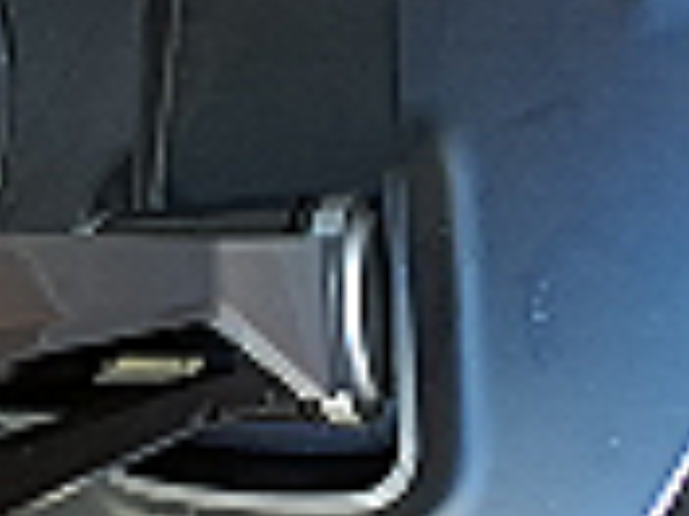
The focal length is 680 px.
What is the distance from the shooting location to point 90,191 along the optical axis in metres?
0.484

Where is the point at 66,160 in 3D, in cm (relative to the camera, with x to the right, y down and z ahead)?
(-20.7, -7.3, 49.4)

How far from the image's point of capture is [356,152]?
0.438 meters

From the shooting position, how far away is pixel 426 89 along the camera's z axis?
41.8 cm

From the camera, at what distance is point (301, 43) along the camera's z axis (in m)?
0.468

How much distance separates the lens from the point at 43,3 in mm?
519

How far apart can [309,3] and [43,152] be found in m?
0.228

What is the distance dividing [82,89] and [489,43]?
0.298 meters

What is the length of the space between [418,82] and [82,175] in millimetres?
252

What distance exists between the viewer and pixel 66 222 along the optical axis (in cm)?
48.6

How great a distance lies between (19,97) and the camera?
51.1 centimetres

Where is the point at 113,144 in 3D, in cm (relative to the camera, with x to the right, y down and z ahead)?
(-16.8, -8.3, 48.6)

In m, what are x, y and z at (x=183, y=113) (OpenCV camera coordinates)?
(-0.117, -0.105, 0.487)

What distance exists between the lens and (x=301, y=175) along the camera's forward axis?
44.9 cm

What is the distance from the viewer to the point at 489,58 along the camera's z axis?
407 mm
